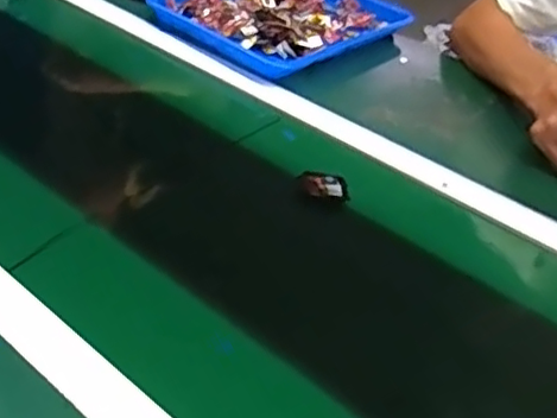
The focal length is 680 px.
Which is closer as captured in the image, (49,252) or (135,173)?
(49,252)

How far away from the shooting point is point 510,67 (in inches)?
34.44

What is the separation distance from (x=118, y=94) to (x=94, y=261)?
89.2 cm

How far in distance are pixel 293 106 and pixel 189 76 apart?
57.3 cm

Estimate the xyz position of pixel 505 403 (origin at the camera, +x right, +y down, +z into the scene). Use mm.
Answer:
(256, 232, 897)

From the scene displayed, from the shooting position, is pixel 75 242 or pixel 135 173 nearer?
pixel 75 242

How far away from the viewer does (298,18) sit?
945 mm

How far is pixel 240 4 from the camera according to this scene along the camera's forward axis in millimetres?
919

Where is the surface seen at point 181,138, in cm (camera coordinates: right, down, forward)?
(-20.8, -14.6, 138.6)

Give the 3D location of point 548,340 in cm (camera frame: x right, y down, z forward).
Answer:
(29.3, 15.1, 87.4)

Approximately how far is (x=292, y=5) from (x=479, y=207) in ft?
1.386

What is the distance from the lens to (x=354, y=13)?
1.005 m

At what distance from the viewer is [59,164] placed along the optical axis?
1451 mm

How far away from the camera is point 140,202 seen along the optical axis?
56.89 inches

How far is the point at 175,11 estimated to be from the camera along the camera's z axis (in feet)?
2.866

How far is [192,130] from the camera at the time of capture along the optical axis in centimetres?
136.7

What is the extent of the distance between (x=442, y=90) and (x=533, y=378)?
35.6cm

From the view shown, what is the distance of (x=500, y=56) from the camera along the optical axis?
897 millimetres

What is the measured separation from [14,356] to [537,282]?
0.837m

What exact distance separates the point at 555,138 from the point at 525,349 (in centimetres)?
26.2
